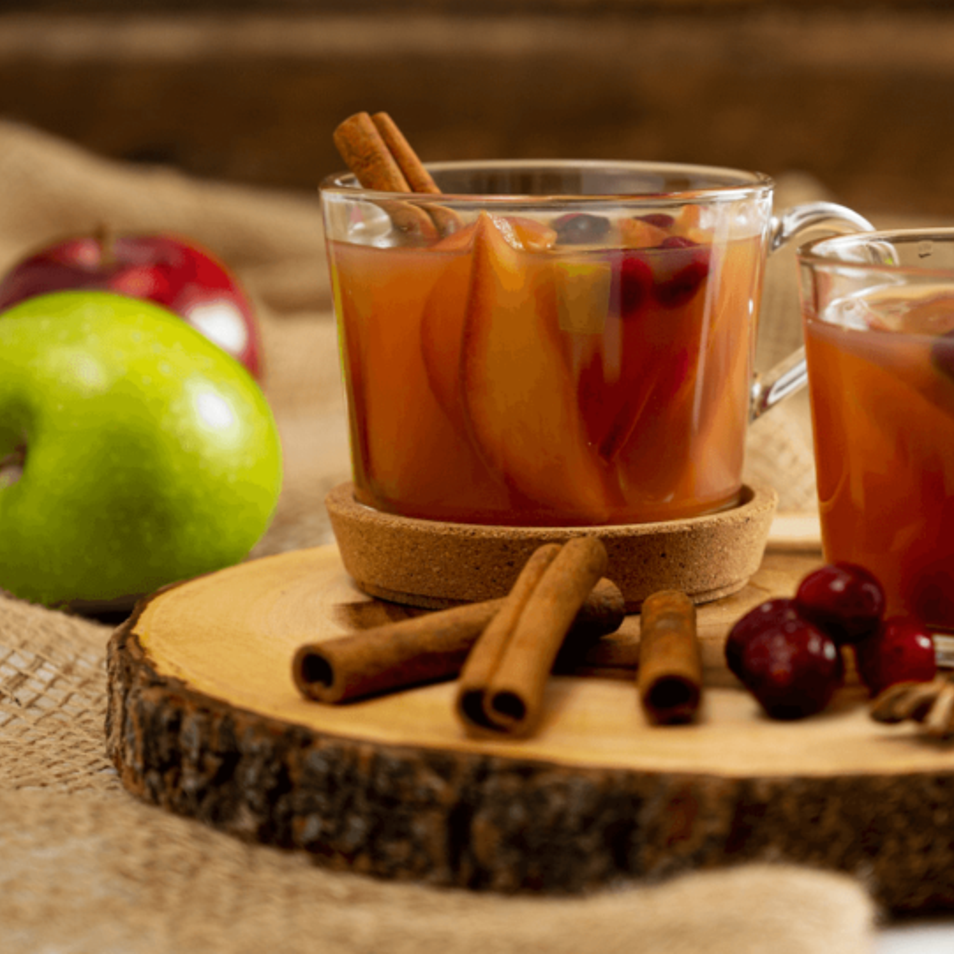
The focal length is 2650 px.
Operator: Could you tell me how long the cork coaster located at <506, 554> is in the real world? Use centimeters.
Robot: 8 centimeters.
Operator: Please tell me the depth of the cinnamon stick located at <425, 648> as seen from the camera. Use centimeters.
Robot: 48 centimeters.
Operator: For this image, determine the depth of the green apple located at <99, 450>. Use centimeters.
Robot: 61 centimeters.
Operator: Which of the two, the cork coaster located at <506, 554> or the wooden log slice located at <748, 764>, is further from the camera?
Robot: The cork coaster.
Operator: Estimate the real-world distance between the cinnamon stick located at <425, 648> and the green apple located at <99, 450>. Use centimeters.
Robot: 16 centimeters.
